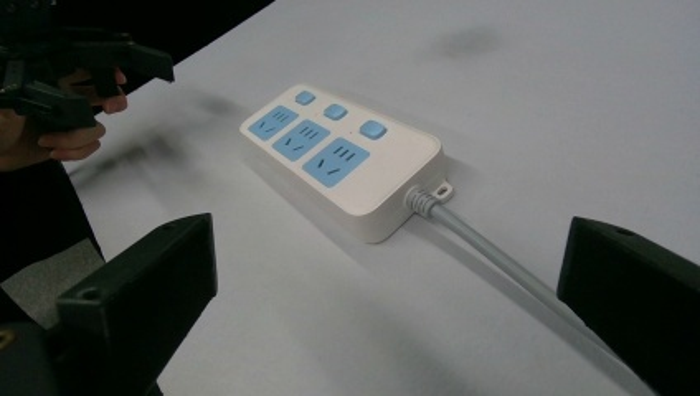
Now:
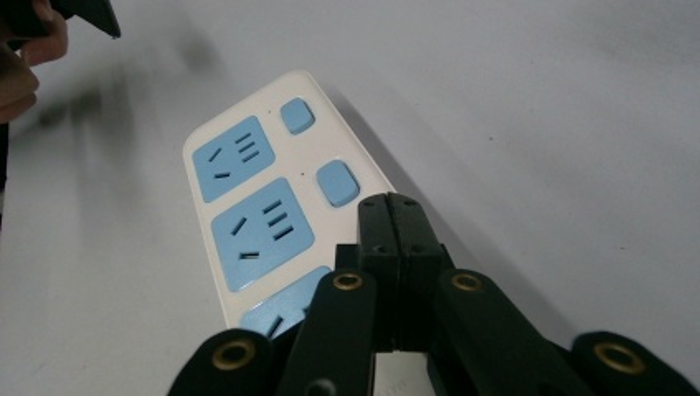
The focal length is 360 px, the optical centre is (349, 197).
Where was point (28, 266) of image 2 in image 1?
[127, 235]
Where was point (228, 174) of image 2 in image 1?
[274, 128]
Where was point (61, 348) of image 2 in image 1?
hidden
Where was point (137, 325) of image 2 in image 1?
[226, 228]
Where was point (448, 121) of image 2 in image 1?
[383, 95]
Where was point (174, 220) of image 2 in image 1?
[233, 179]
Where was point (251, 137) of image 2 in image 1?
[282, 112]
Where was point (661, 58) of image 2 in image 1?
[472, 51]
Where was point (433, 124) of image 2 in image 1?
[375, 98]
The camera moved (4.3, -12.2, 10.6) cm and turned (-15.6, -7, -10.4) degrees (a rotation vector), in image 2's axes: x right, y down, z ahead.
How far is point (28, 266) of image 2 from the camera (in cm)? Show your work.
Match in image 1: (127, 235)
Lens distortion: small
With the camera's turn undone = (127, 235) rotated by (15.6, 7, 10.4) degrees = (185, 102)
Disparity in y = 102 - 266 = -164 px
Pixels from centre = 102 - 197 = -95 px
Depth = (focal length · move down - pixels from centre · move ahead) / disparity = (360 · (-12.2) - (-95) · 10.6) / (-164) = (-4392 - (-1007)) / (-164) = -3385 / (-164) = 20.6 cm
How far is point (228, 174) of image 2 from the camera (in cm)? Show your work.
Match in image 1: (274, 128)
Lens distortion: small
With the camera's turn undone = (274, 128) rotated by (15.6, 7, 10.4) degrees = (338, 11)
Disparity in y = 11 - 174 = -163 px
Pixels from centre = 11 - 197 = -186 px
Depth = (focal length · move down - pixels from centre · move ahead) / disparity = (360 · (-12.2) - (-186) · 10.6) / (-163) = (-4392 - (-1971.6)) / (-163) = -2420.4 / (-163) = 14.8 cm
